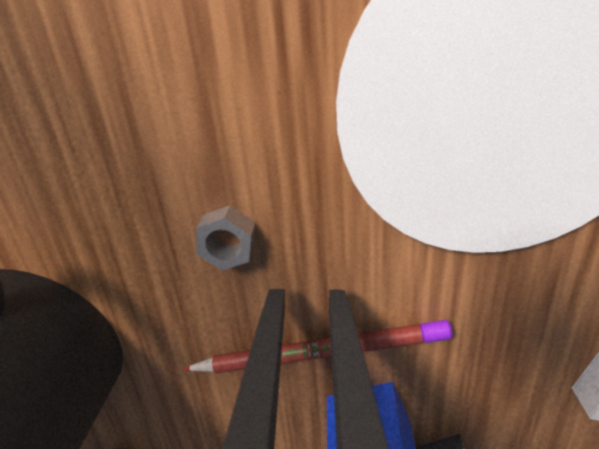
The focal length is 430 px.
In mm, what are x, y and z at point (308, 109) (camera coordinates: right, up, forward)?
(3, 37, 137)

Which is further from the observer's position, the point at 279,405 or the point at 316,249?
the point at 279,405

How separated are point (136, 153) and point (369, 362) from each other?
0.129 metres

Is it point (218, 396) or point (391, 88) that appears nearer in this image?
point (391, 88)

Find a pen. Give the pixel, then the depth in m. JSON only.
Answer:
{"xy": [324, 346], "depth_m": 0.179}

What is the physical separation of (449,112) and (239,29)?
68 millimetres

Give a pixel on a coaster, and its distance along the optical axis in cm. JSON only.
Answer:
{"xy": [474, 118], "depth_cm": 13.2}

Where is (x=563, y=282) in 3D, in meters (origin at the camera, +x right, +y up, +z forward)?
(0.101, -0.022, 0.164)

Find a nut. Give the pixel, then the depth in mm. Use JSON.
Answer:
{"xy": [220, 249], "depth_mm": 160}

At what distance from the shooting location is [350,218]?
15.6 cm

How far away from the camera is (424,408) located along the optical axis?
0.203 metres

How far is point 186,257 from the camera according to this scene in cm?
16.9

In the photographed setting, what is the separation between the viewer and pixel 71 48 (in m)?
0.133

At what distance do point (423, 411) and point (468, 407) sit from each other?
0.021 meters

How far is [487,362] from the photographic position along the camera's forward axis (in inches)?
7.33

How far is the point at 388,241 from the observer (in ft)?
0.523

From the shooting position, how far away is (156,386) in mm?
207

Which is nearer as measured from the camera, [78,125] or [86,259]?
[78,125]

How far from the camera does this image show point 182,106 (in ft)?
0.457

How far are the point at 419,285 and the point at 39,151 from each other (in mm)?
148
